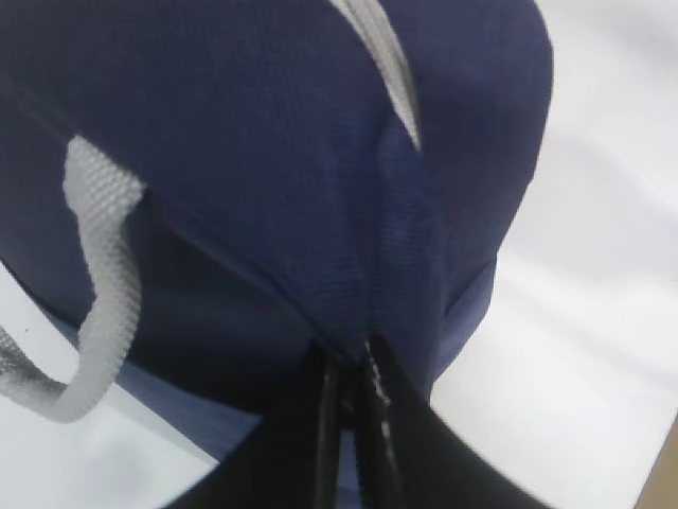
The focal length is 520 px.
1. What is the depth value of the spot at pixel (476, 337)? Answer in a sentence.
The estimated depth of the spot at pixel (476, 337) from the camera is 281 millimeters.
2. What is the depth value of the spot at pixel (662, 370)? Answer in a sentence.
The estimated depth of the spot at pixel (662, 370) from the camera is 281 millimeters.
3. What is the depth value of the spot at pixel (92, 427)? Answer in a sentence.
The estimated depth of the spot at pixel (92, 427) from the camera is 249 millimeters.
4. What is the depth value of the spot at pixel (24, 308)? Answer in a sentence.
The estimated depth of the spot at pixel (24, 308) from the camera is 280 millimeters.
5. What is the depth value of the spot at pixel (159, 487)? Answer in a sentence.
The estimated depth of the spot at pixel (159, 487) from the camera is 238 millimeters.
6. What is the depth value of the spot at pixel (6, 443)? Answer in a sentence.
The estimated depth of the spot at pixel (6, 443) from the camera is 241 millimeters.
